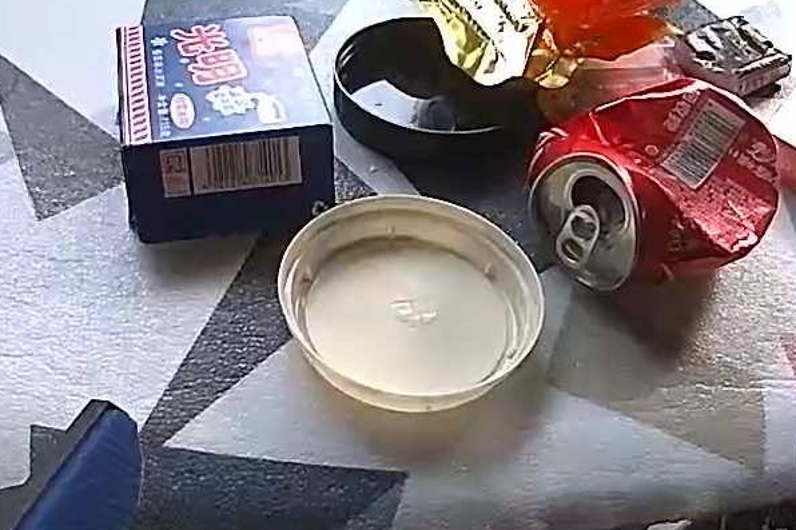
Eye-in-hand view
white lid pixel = column 413, row 314
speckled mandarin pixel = Not in frame
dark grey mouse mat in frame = No
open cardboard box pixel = No open cardboard box visible
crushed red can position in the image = column 659, row 188
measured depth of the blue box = 0.29 m
